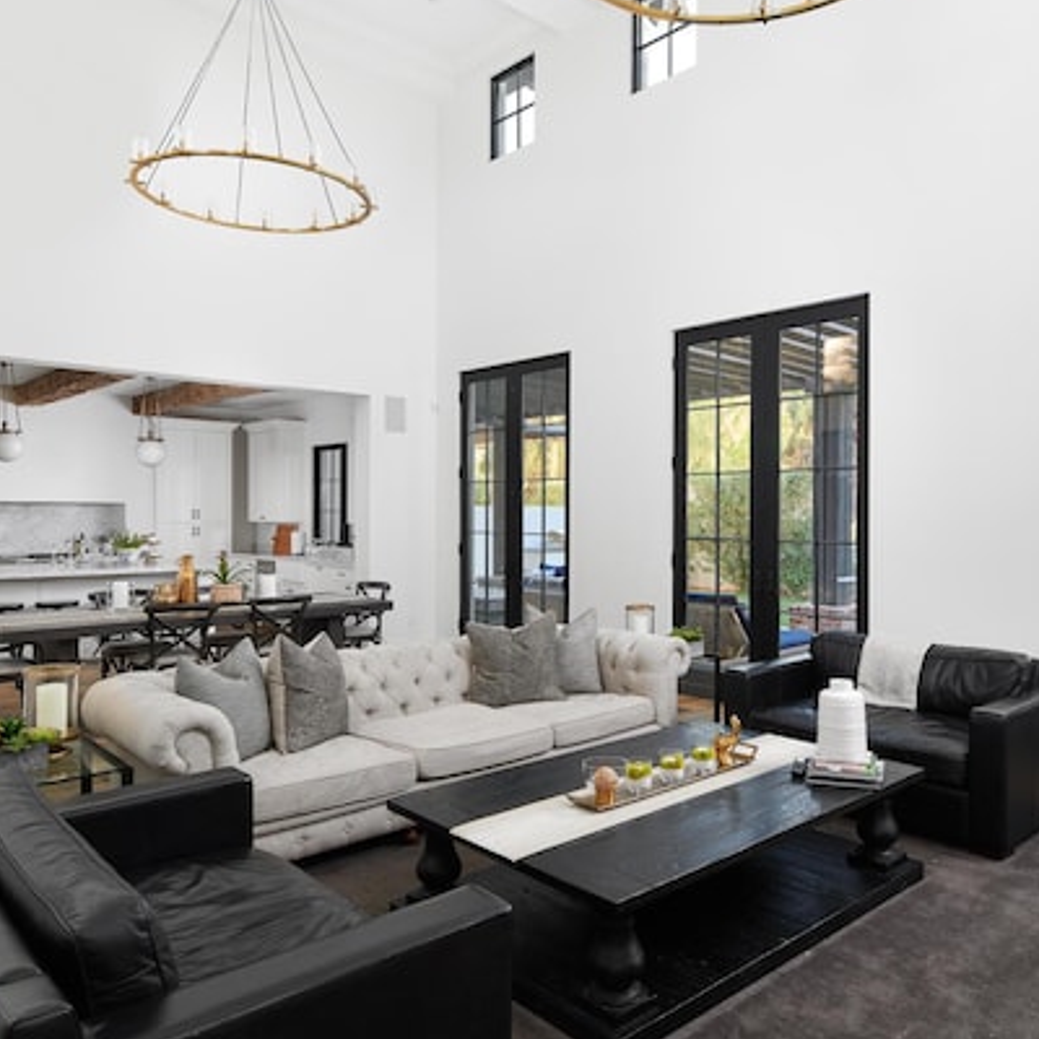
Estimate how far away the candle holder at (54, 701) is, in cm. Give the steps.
Opposite edges: (62, 663), (63, 738)
Real size ≈ 26.9 cm
Size in the image = sqrt((63 - 62)^2 + (738 - 663)^2) = 75 px
Focal length ≈ 920 px
Distance = focal length * real size / size in the image = 920 * 26.9 / 75 = 330.0 cm
